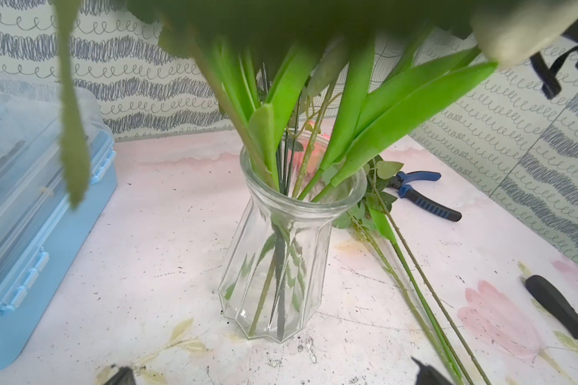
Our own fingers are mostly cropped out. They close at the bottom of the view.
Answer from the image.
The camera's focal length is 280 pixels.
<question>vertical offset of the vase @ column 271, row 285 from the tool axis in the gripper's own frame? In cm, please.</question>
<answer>7.0 cm down</answer>
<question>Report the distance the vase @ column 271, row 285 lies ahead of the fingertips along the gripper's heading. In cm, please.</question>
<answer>13.7 cm</answer>
